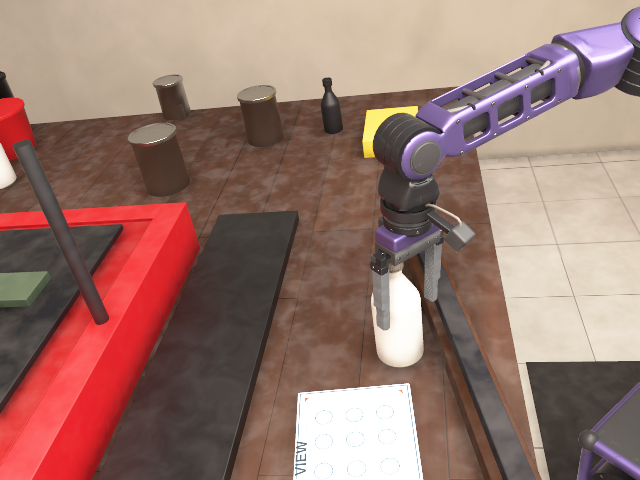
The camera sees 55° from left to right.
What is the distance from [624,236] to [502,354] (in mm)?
1640

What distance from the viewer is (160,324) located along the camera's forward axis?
3.407ft

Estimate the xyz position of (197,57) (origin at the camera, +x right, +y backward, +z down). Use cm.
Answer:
(-55.3, -277.2, -82.4)

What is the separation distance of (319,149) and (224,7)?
1404mm

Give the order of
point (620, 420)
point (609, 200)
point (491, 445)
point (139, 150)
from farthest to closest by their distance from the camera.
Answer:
point (609, 200) > point (139, 150) > point (620, 420) > point (491, 445)

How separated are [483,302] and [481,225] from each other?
0.727ft

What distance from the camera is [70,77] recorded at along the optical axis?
2904 millimetres

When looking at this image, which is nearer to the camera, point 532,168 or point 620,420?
point 620,420

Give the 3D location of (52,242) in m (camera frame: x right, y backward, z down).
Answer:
(-0.474, -1.088, 0.004)

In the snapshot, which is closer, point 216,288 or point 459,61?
point 216,288

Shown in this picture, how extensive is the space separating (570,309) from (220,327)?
4.620 ft

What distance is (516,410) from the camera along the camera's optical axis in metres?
0.81

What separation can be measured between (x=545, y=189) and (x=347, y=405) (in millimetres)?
2036

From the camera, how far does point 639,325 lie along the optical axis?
190.5 centimetres

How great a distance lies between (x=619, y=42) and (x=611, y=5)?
1.99 metres

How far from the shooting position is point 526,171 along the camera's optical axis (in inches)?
108.39

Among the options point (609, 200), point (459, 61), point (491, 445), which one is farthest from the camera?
point (459, 61)

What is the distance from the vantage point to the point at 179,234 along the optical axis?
113.5 centimetres

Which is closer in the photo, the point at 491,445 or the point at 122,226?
the point at 491,445

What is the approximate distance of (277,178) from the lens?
1.43 m

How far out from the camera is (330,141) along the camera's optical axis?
155.7 centimetres

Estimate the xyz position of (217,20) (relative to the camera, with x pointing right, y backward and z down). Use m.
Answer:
(-0.445, -2.665, -0.953)

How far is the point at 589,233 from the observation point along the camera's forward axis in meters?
2.32
